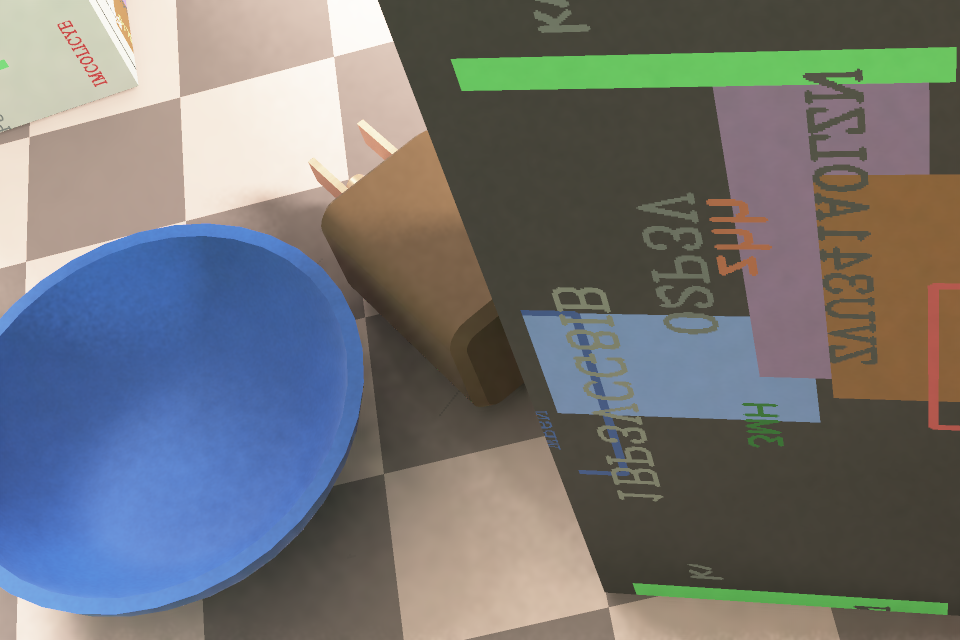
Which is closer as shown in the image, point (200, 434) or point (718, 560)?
point (718, 560)

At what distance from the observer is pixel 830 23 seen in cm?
16.5

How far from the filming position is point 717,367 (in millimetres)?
223

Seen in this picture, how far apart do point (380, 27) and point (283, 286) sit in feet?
0.28

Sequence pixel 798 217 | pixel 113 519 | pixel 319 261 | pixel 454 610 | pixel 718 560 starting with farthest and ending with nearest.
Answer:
pixel 319 261
pixel 113 519
pixel 454 610
pixel 718 560
pixel 798 217

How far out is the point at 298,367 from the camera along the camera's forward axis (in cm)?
32.6

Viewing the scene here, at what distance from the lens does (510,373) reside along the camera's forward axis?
31.3 cm

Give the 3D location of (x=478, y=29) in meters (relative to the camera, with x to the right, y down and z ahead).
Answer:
(0.000, -0.030, 0.174)

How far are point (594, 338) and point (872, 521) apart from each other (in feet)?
0.20

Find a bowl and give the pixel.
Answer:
[169,417]

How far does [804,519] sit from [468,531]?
2.84 inches

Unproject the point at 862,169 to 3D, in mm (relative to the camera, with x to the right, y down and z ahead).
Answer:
(42, -16, 183)

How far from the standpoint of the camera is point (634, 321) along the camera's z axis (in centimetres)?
21.7

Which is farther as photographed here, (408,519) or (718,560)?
(408,519)

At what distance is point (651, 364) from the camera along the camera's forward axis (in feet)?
0.74

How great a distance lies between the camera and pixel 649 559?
278mm

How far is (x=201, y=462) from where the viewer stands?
32.2 centimetres
